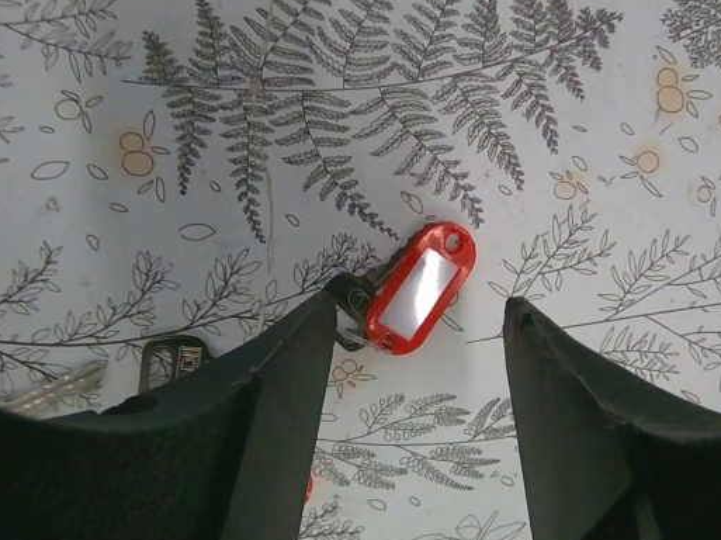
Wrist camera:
Q1. is the red tag at column 418, row 291 over 11 mm wide
Yes or no?
A1. Yes.

Q2. How long does the red tag at column 418, row 291 measure from end to end?
A2. 48 mm.

Q3. Distance of the red tag at column 418, row 291 from the lens?
A3. 182 mm.

